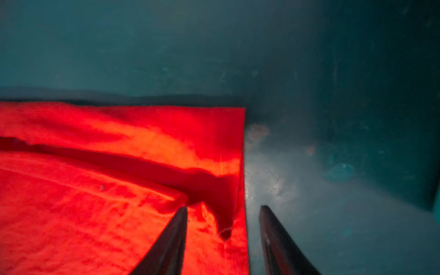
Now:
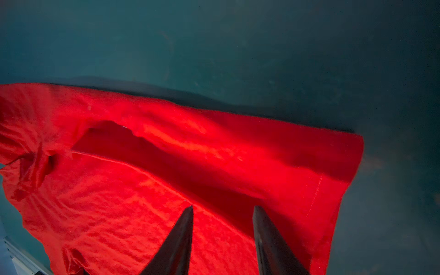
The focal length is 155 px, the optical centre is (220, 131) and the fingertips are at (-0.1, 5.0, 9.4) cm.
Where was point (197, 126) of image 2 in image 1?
[99, 125]
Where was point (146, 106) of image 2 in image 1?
[34, 112]
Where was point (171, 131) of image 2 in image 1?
[71, 134]
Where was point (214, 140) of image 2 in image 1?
[120, 137]
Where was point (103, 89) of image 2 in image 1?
out of view
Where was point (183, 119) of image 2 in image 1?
[81, 119]
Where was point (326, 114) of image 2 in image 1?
[218, 94]
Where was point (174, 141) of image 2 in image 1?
[77, 145]
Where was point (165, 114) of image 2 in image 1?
[59, 117]
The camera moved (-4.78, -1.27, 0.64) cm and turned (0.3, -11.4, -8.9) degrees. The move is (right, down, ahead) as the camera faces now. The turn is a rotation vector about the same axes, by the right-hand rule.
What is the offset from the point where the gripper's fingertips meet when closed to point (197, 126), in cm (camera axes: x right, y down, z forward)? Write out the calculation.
In image 1: (99, 125)
Lens distortion: small
Corrected for the turn = (99, 125) rotated by (-0.3, 11.4, 8.9) degrees = (144, 112)
Shift in x = 144 − 197 = -53 px
Pixels from centre = 144 − 220 = -76 px
Depth = (focal length × move right − pixels from centre × move ahead) ÷ shift = (155 × (-4.78) − (-76) × 0.64) ÷ (-53) = (-740.9 − (-48.64)) ÷ (-53) = -692.26 ÷ (-53) = 13.1 cm
Right of the camera = (x − centre x) × depth ÷ focal length = (197 − 220) × 13.1 ÷ 155 = -1.9 cm
Down from the camera = (y − centre y) × depth ÷ focal length = (126 − 131) × 13.1 ÷ 155 = -0.4 cm
Offset = (right, down, depth) − fingertips = (-1.9, -0.4, 13.1) − (-0.1, 5.0, 9.4) = (-1.8, -5.4, 3.7) cm
Between the fingers? no
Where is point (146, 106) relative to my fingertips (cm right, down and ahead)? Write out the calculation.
In image 1: (34, 112)
Lens distortion: small
Corrected for the turn = (34, 112) rotated by (-0.3, 11.4, 8.9) degrees = (99, 95)
Shift in x = 99 − 146 = -47 px
Pixels from centre = 99 − 220 = -121 px
Depth = (focal length × move right − pixels from centre × move ahead) ÷ shift = (155 × (-4.78) − (-121) × 0.64) ÷ (-47) = (-740.9 − (-77.44)) ÷ (-47) = -663.46 ÷ (-47) = 14.1 cm
Right of the camera ≈ -6.8 cm
Down from the camera ≈ -2.1 cm
Offset = (right, down, depth) − fingertips = (-6.8, -2.1, 14.1) − (-0.1, 5.0, 9.4) = (-6.7, -7.1, 4.7) cm
Between the fingers? no
